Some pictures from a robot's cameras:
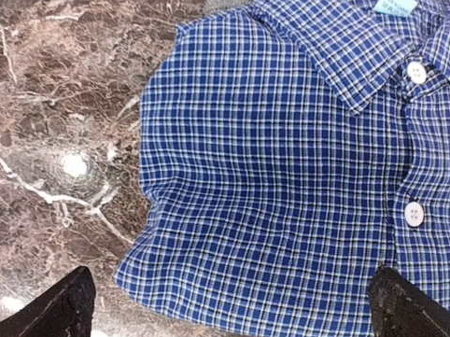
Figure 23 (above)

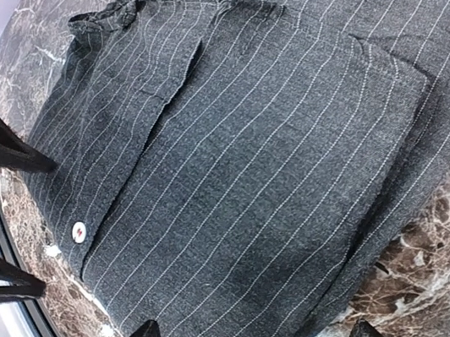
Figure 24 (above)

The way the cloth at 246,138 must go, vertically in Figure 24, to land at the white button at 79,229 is down.
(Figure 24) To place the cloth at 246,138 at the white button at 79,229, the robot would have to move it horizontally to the left in the image.
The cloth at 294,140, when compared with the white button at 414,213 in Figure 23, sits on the left.
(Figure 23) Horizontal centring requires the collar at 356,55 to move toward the left.
